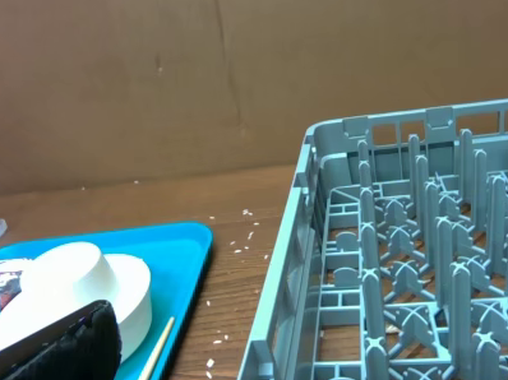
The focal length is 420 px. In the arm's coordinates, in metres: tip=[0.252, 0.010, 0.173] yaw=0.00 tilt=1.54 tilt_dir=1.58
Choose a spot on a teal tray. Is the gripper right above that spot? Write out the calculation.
Teal tray: pixel (171, 245)
Spot straight below the gripper: below the picture
Offset right in the picture ≈ -0.196 m
Offset up in the picture ≈ 0.318 m
Picture right, in the arm's axes = (cos(yaw), sin(yaw)) = (cos(0.00), sin(0.00)) = (1.000, 0.000)
Picture up, in the arm's axes = (-sin(yaw), cos(yaw)) = (0.000, 1.000)
Move = offset right × picture right + offset up × picture up = -0.196 × (1.000, 0.000) + 0.318 × (0.000, 1.000) = (-0.196, 0.318) m
New position = tip + move = (0.252, 0.010) + (-0.196, 0.318) = (0.056, 0.328) m
Distance to move = √((-0.196)² + 0.318²) = 0.374 m
Lined up (within 0.02 m)? 0.374 ≥ 0.02, so no
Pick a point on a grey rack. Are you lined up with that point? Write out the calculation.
Grey rack: pixel (421, 205)
Spot straight below the gripper: below the picture
Offset right in the picture ≈ 0.082 m
Offset up in the picture ≈ 0.280 m
Picture right, in the arm's axes = (cos(yaw), sin(yaw)) = (cos(0.00), sin(0.00)) = (1.000, 0.000)
Picture up, in the arm's axes = (-sin(yaw), cos(yaw)) = (0.000, 1.000)
Move = offset right × picture right + offset up × picture up = 0.082 × (1.000, 0.000) + 0.280 × (0.000, 1.000) = (0.082, 0.280) m
New position = tip + move = (0.252, 0.010) + (0.082, 0.280) = (0.334, 0.290) m
Distance to move = √(0.082² + 0.280²) = 0.292 m
Lined up (within 0.02 m)? 0.292 ≥ 0.02, so no
